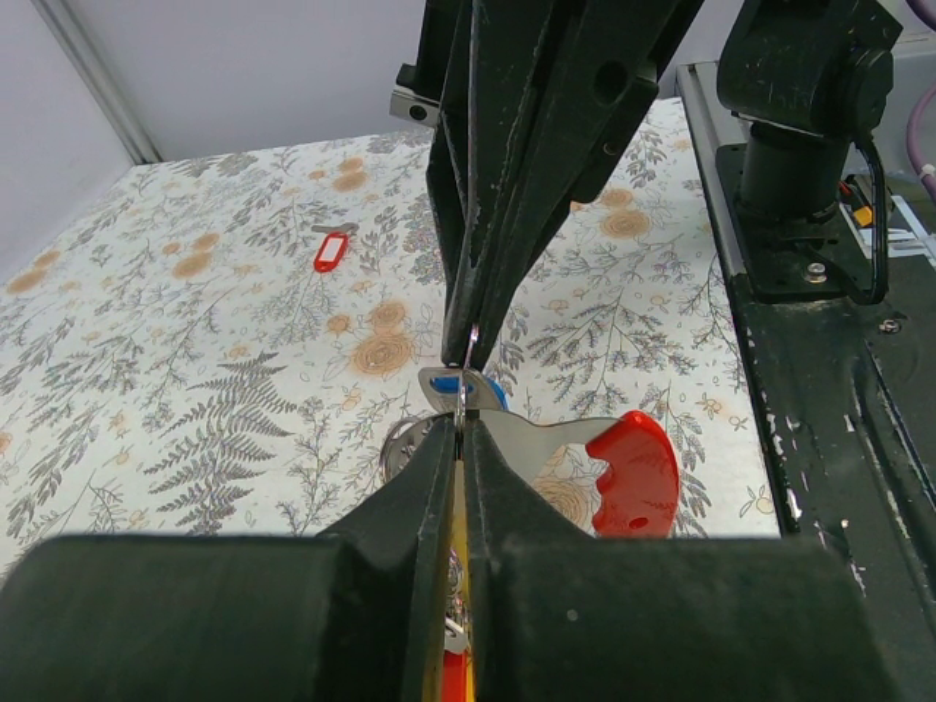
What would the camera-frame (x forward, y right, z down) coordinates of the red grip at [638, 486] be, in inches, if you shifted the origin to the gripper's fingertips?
(1.3, 2.3, 0.9)

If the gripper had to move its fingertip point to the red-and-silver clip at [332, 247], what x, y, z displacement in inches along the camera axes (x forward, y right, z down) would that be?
(14.2, -4.8, -4.6)

